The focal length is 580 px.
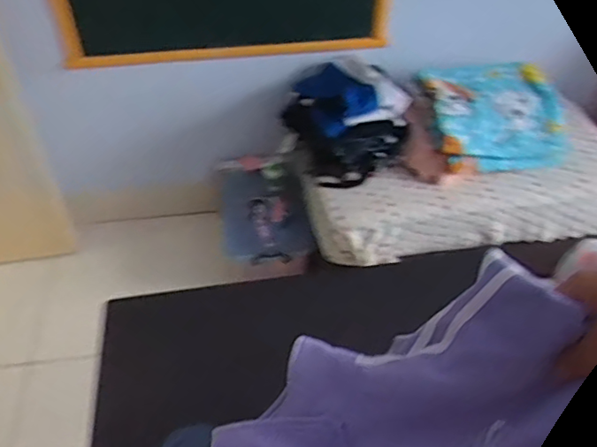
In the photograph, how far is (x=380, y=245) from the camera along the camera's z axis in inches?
63.93

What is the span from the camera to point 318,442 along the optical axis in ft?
1.680

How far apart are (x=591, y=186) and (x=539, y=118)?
27.7cm

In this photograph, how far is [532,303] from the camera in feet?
1.407

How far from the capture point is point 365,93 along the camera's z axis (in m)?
1.512

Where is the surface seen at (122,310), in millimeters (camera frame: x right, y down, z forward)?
(-292, 145, 968)

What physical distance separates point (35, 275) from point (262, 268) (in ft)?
2.786

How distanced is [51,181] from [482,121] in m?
1.433

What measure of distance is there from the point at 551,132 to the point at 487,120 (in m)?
0.199

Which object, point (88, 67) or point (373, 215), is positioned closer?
point (373, 215)

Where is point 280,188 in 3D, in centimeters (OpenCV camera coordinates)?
(-5.7, -11.3, 188.4)

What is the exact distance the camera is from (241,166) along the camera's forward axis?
2.024m

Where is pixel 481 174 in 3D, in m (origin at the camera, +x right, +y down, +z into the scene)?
(0.517, -0.139, 1.647)

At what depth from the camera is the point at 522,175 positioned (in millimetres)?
1663

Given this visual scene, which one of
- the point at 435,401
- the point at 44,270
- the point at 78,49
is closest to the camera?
the point at 435,401

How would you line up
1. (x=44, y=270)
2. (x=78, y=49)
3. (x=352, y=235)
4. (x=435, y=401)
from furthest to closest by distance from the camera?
(x=44, y=270)
(x=78, y=49)
(x=352, y=235)
(x=435, y=401)

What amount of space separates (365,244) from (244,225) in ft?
1.282

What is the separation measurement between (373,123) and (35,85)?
102.1 cm

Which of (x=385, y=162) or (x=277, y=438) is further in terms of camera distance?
(x=385, y=162)

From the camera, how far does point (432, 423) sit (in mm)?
471

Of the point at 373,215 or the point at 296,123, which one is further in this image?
the point at 296,123

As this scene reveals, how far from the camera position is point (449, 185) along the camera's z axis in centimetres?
162.1

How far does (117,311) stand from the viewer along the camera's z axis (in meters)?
0.964
